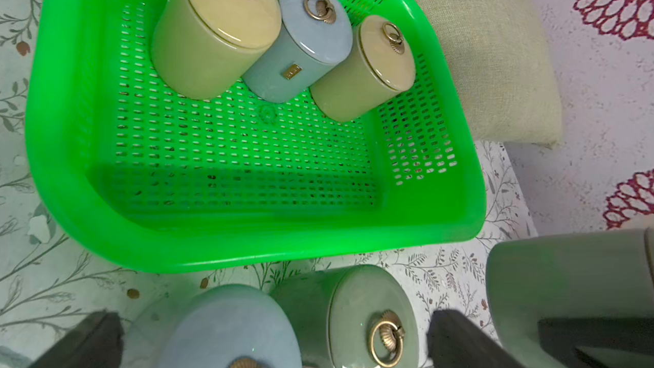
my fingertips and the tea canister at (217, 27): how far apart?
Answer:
18.1 cm.
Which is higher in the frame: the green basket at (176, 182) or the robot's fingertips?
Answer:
The green basket at (176, 182).
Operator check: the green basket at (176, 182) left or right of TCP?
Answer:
Left.
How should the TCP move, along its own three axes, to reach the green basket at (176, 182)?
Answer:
8.2 cm left, 6.2 cm down, 15.7 cm forward.
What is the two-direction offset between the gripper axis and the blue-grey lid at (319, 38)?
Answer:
2.9 cm right, 2.7 cm up.
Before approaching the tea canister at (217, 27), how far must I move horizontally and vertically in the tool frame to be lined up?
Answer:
4.4 cm left, 4.4 cm up.
